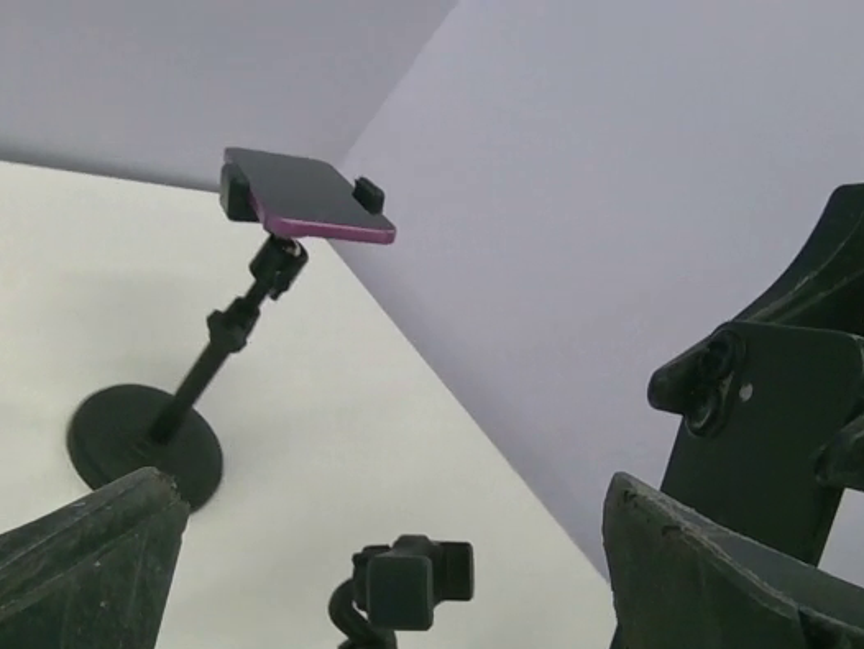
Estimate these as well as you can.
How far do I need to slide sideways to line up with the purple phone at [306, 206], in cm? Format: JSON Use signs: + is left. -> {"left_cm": 5.2}
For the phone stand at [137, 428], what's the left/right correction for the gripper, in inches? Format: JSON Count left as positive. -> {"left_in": 7.4}
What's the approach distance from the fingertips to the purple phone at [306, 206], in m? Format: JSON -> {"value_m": 0.232}
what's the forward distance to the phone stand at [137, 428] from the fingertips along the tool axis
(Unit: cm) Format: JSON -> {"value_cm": 21.6}
